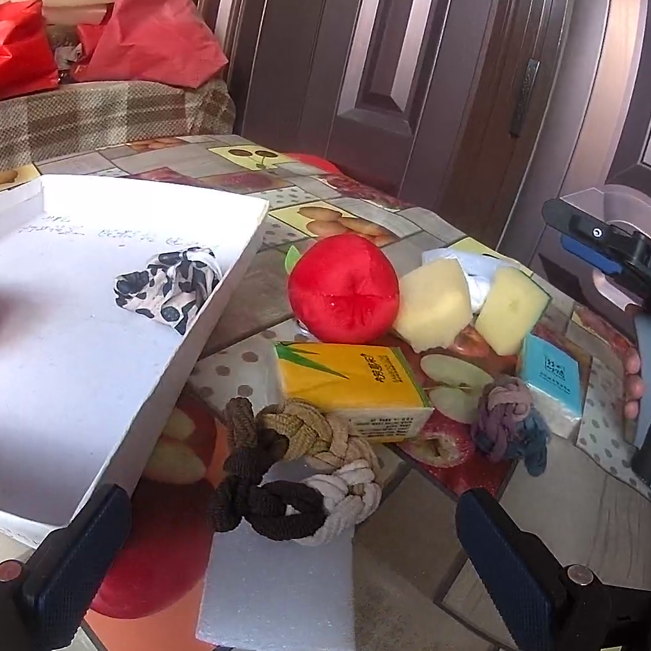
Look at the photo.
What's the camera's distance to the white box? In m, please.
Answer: 0.169 meters
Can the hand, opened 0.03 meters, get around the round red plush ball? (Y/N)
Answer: N
